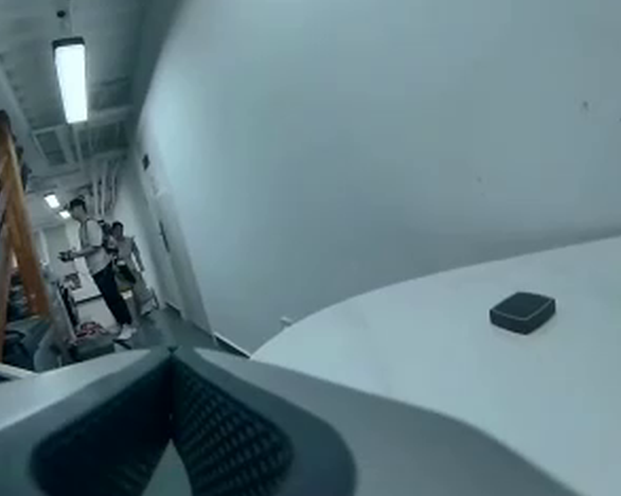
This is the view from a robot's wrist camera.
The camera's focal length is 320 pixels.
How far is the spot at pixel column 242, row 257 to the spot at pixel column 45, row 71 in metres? 2.15
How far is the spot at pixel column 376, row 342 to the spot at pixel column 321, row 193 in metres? 0.67
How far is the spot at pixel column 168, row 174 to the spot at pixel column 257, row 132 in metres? 1.43
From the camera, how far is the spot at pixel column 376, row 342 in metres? 0.52
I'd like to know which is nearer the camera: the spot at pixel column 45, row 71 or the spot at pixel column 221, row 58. spot at pixel column 221, row 58
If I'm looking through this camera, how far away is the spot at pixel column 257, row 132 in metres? 1.24
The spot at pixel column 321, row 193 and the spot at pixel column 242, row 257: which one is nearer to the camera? spot at pixel column 321, row 193
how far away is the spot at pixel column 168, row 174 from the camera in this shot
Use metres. 2.34
